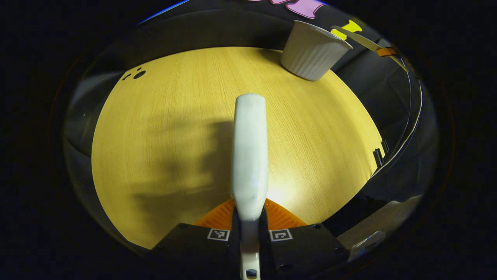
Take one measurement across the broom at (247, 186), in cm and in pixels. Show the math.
Physical span ≈ 3.0 cm
Opposite edges: (231, 186), (268, 186)
Span in the image = 268 - 231 = 37 px
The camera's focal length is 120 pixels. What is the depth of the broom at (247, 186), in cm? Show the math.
Depth = focal length * physical span / span in the image = 120 * 3.0 / 37 = 9.7 cm
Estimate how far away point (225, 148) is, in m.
0.21
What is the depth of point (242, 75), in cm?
27.8
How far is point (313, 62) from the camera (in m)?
0.25
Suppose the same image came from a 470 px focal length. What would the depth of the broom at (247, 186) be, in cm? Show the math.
Depth = focal length * physical span / span in the image = 470 * 3.0 / 37 = 38.1 cm
